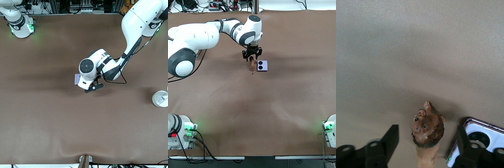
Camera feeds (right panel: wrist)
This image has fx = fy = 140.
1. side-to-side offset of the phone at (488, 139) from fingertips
Right: 7.5 cm.
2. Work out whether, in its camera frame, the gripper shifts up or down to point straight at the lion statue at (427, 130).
Up.
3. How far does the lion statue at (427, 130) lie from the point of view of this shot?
About 12.4 cm.
